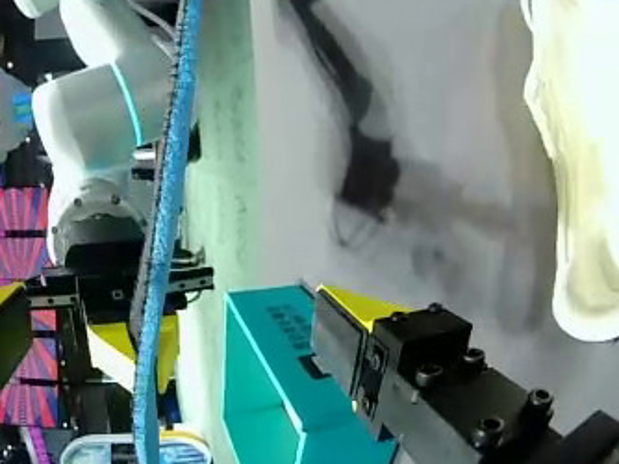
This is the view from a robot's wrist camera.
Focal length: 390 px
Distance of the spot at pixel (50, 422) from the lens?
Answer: Looks like 198.3 in.
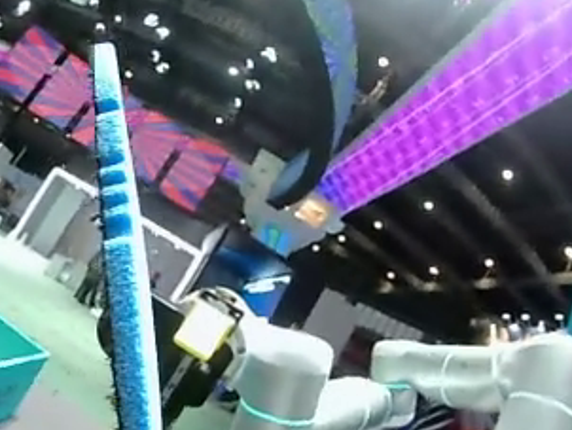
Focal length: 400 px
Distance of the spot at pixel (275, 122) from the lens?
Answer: Looks like 253.4 in.
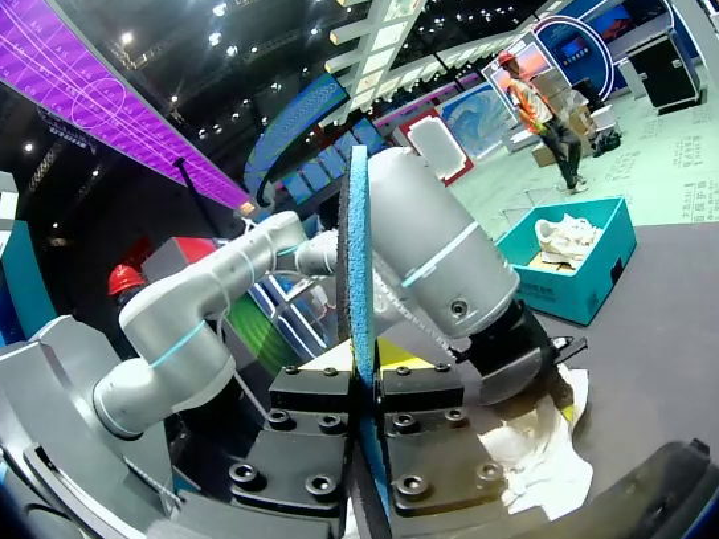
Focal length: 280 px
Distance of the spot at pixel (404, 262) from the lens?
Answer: Looks like 9.6 in.
